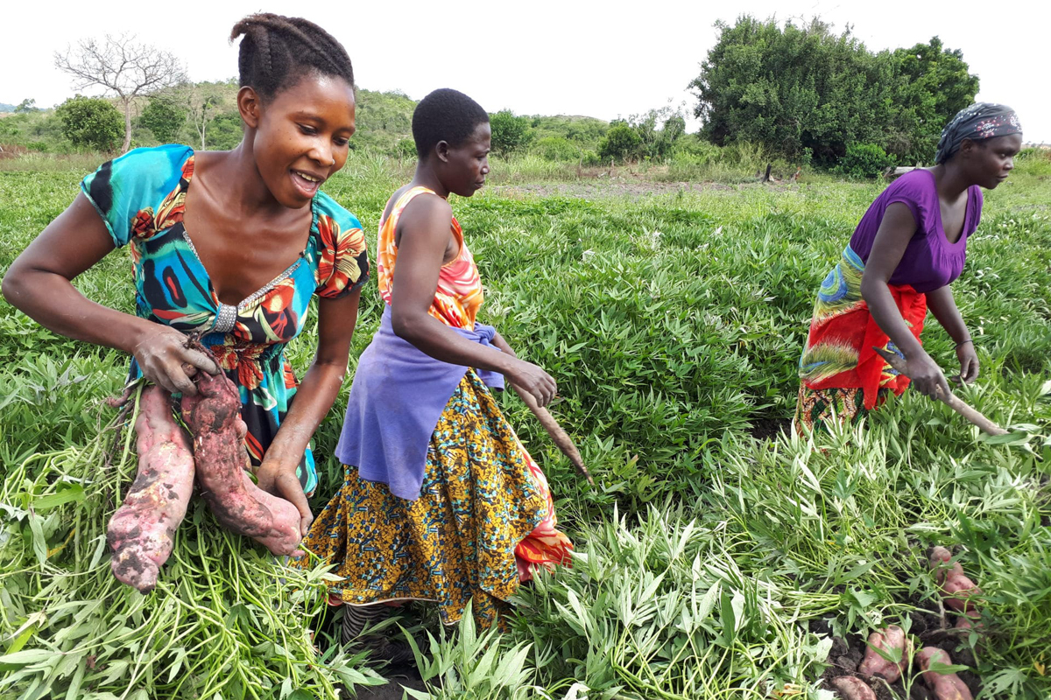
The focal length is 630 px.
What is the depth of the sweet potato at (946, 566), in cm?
164.7
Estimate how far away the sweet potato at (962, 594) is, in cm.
157.3
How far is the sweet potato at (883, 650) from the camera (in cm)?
152.5
